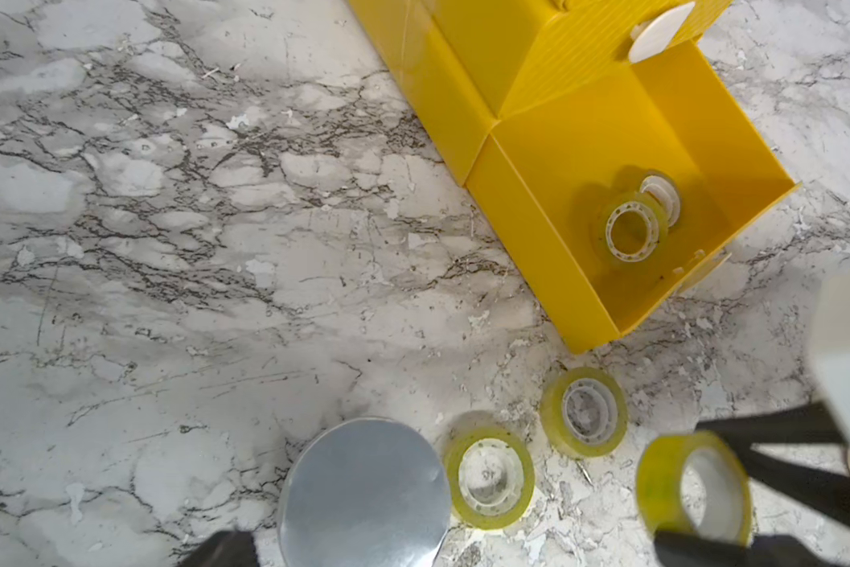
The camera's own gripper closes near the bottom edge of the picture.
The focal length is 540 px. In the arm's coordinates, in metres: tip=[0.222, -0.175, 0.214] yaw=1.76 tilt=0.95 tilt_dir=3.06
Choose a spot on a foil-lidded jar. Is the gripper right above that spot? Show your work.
Foil-lidded jar: at (363, 511)
Where the gripper would land: (389, 539)
Gap right in the image: about -0.011 m
Gap up in the image: about 0.008 m
Image right, in the arm's axes = (cos(yaw), sin(yaw)) = (cos(1.76), sin(1.76)) = (-0.188, 0.982)
Image up, in the arm's axes = (-sin(yaw), cos(yaw)) = (-0.982, -0.188)
Move = gap right * image right + gap up * image up = -0.011 * (-0.188, 0.982) + 0.008 * (-0.982, -0.188) = (-0.006, -0.012) m
Goal = tip + move = (0.222, -0.175) + (-0.006, -0.012) = (0.216, -0.187) m
Length of the move = sqrt((-0.006)^2 + (-0.012)^2) = 0.013 m
Lined up (within 0.02 m)? 0.013 < 0.02, so yes
